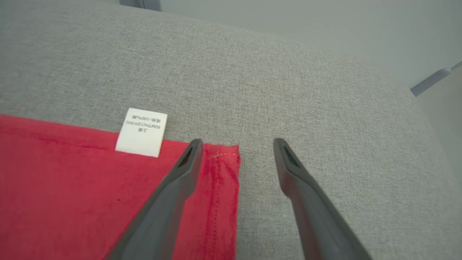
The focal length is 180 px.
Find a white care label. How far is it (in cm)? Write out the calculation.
Position in the image: (141, 131)
Opposite edges: (137, 153), (145, 110)
Span in the image = sqrt((145 - 137)^2 + (153 - 110)^2) = 44 px
Physical span ≈ 3.1 cm
Distance from the camera = focal length * physical span / span in the image = 180 * 3.1 / 44 = 12.7 cm
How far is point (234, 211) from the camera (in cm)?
11.8
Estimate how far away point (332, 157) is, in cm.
15.9
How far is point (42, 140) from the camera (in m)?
0.109
